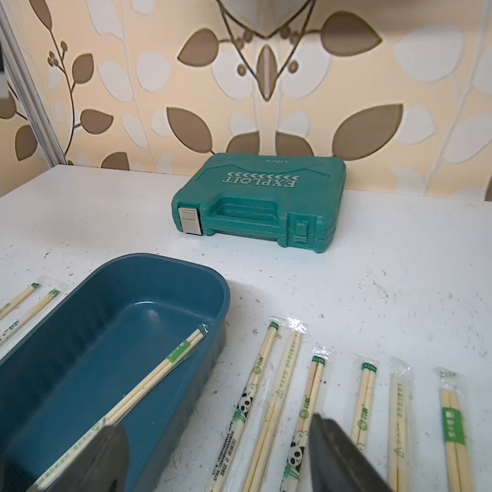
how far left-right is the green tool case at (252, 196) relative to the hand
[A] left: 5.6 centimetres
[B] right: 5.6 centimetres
B
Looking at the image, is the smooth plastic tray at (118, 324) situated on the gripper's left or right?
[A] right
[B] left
B
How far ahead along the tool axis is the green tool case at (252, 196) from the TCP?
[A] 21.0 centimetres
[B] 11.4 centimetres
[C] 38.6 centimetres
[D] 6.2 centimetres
C
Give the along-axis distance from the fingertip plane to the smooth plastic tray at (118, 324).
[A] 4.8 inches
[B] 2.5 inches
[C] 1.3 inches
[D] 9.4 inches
D
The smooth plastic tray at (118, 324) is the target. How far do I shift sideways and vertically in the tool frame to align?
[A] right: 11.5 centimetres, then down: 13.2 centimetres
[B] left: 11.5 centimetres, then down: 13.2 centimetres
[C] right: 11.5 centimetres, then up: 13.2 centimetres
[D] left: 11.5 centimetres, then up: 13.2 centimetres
B
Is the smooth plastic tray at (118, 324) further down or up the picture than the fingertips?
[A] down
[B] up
B
